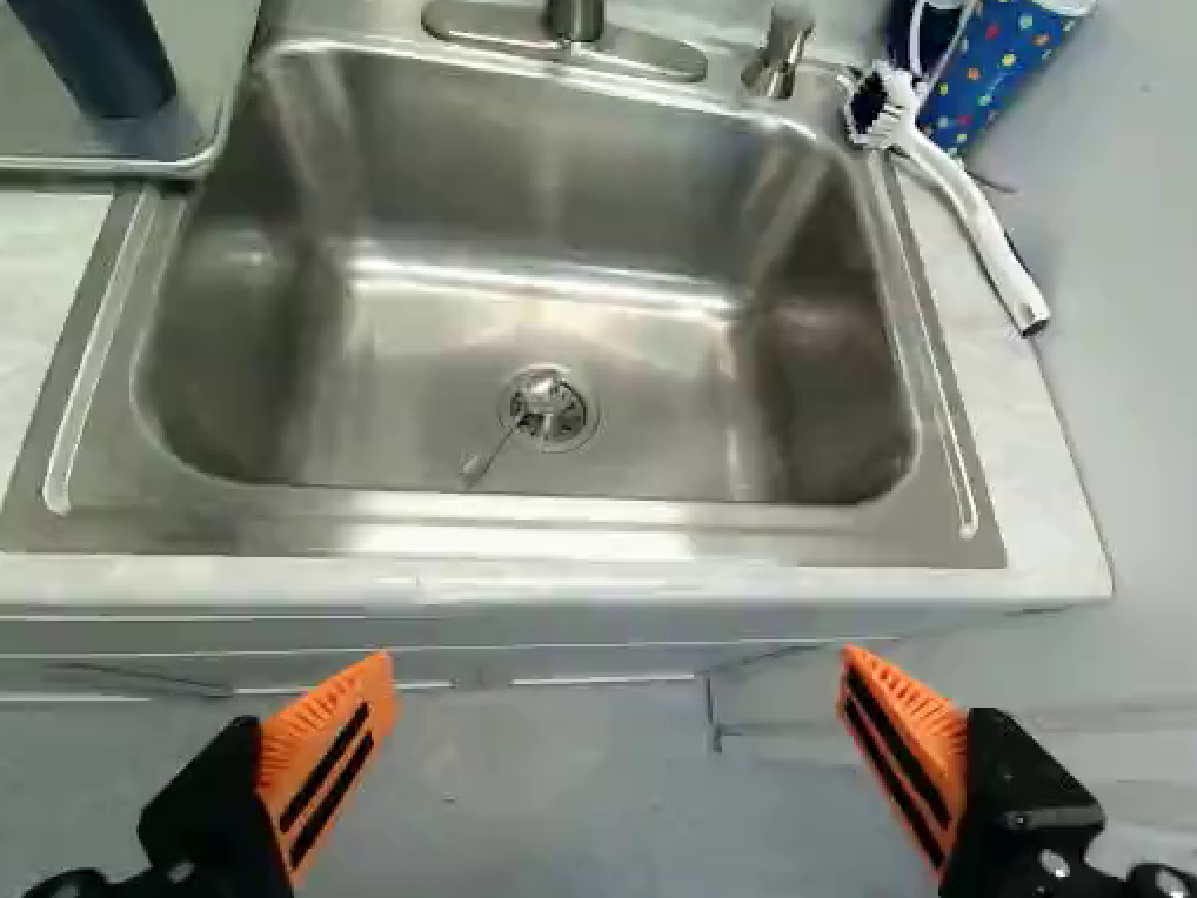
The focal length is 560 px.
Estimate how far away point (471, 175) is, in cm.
56.3
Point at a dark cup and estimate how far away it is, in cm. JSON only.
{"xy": [81, 29], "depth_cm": 33.2}
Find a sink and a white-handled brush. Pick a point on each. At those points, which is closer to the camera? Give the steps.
Sink: pixel (544, 250), depth ~ 63.9 cm
White-handled brush: pixel (977, 231), depth ~ 50.5 cm
Depths: 50.5 < 63.9
Closer: white-handled brush
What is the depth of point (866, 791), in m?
1.22
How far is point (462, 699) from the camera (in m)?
1.12
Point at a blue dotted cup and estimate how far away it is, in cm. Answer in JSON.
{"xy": [1007, 43], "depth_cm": 45.0}
